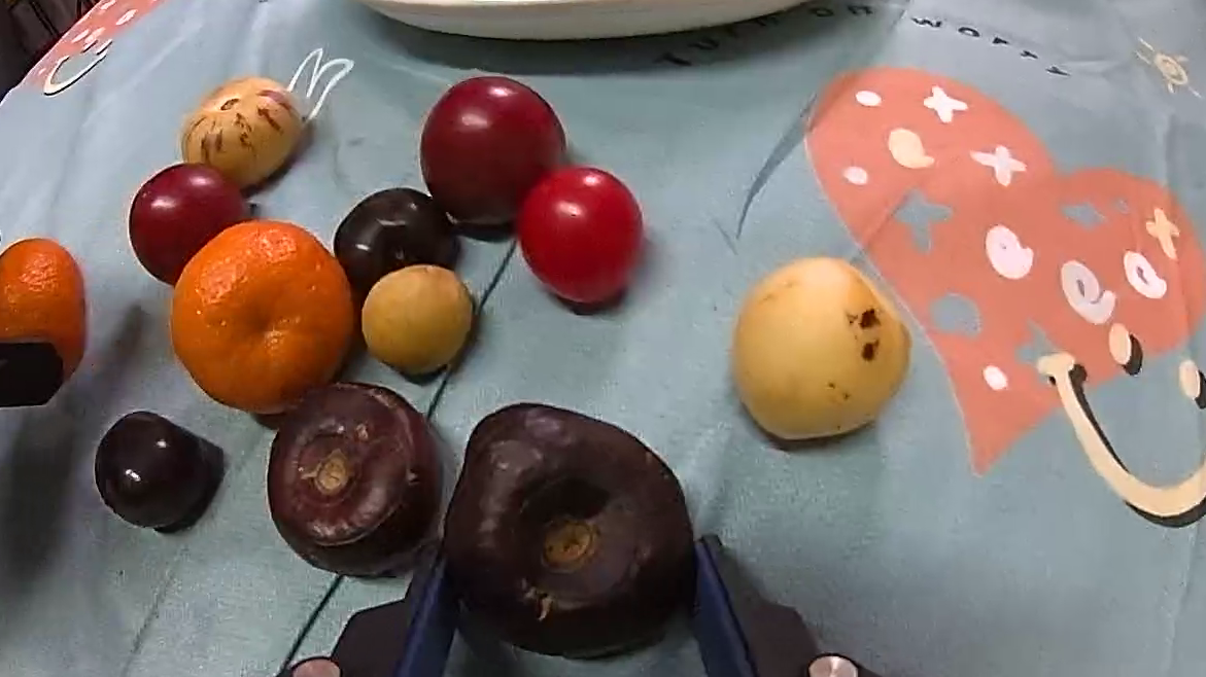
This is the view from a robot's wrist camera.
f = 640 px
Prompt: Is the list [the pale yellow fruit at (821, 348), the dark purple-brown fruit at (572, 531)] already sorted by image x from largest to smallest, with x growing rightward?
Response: yes

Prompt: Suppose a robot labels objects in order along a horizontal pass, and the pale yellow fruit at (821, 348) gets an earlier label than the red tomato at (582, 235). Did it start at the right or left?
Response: right

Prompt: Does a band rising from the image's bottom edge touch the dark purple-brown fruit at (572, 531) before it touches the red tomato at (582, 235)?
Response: yes

